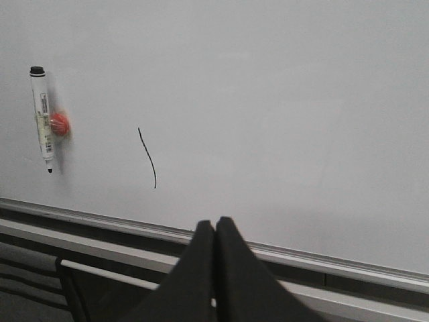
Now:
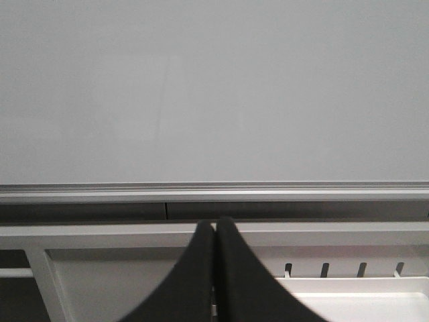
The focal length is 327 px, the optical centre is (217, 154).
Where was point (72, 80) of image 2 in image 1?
[277, 167]
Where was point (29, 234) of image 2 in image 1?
hidden
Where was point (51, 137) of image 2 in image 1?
[253, 206]
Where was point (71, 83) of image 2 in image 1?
[275, 169]
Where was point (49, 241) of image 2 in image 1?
hidden
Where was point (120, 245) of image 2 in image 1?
hidden
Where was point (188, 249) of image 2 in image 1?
on the gripper
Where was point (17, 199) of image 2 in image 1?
hidden
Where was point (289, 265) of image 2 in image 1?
out of view
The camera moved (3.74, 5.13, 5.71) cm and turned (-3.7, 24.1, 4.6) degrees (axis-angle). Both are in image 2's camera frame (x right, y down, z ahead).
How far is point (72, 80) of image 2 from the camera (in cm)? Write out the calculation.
In image 1: (277, 167)
Lens distortion: small
Without the rotation = (277, 167) rotated by (3.7, -24.1, -4.6) degrees = (137, 146)
Parallax in y = 146 - 80 = 66 px
Pixels from centre = 146 - 154 = -8 px
Depth = (focal length · move down - pixels from centre · move ahead) / parallax = (327 · 5.13 - (-8) · 5.71) / 66 = (1677.51 - (-45.68)) / 66 = 1723.19 / 66 = 26.1 cm
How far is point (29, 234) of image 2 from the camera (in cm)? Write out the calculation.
In image 1: hidden, so can't triangulate
Estimated depth ≈ 33.1 cm
